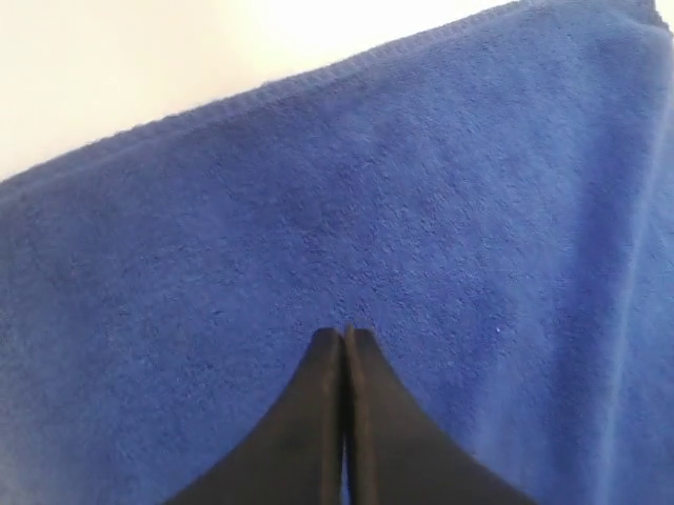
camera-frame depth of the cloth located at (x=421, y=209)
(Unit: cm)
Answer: About 19.3 cm
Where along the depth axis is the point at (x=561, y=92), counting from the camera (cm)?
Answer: About 22.9 cm
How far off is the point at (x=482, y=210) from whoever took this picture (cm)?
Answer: About 20.1 cm
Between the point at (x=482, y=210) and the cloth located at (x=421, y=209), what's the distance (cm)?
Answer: About 2.6 cm
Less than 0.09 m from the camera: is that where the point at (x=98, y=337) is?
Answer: No
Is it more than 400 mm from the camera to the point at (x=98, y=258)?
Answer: No
